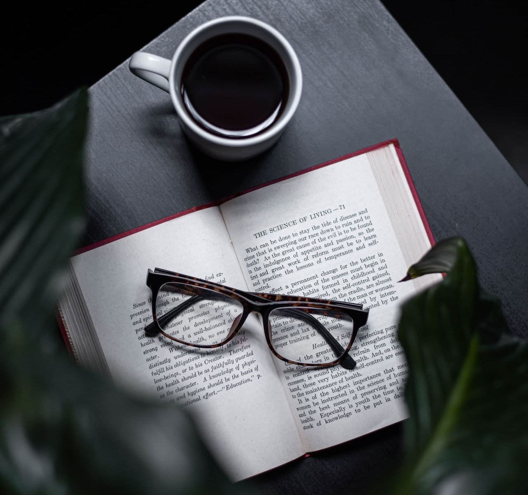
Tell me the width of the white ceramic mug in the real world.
8.3 cm.
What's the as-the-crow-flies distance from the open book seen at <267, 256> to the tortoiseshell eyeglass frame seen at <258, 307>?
3.5 cm.
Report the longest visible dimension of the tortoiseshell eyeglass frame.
13.6 cm.
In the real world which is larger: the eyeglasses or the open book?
The open book.
